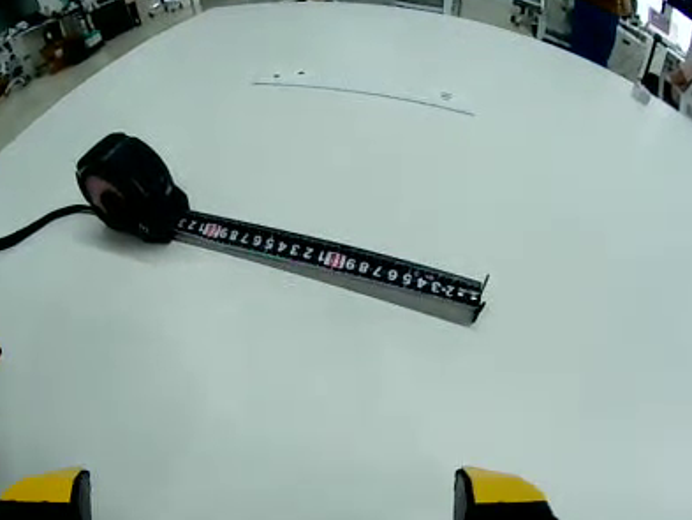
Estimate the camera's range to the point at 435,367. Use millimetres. Around 220 millimetres
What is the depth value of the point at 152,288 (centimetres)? Around 25 centimetres
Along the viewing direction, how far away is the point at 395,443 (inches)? Around 7 inches
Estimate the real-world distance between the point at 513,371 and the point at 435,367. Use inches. Around 2 inches
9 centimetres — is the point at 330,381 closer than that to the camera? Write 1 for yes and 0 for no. 0
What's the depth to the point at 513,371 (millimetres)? Around 219 millimetres
